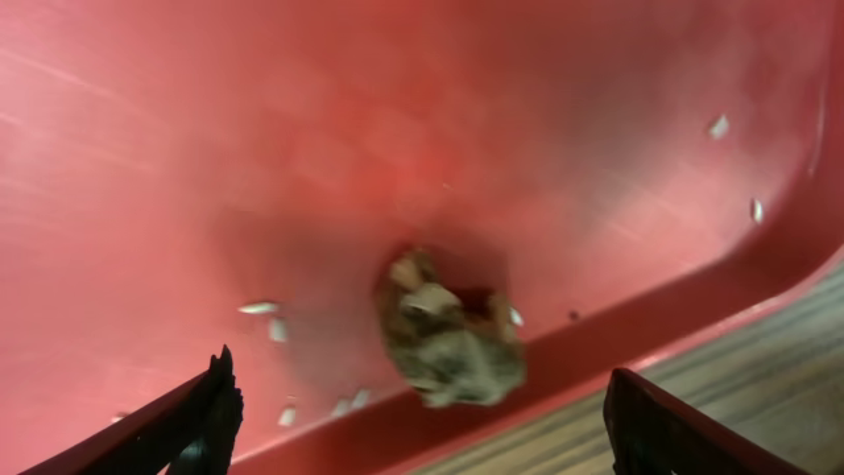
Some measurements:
Tell me whether the red tray at 264,145 is left or right of the end effector.
=> It's left for the red tray at 264,145.
Quick one: lateral offset from the jaws to the brown food scrap at 449,335? Answer in millimeters.
=> 7 millimeters to the right.
From where this photo was taken, how far away is the brown food scrap at 449,335? Answer in millimeters.
=> Maybe 102 millimeters.
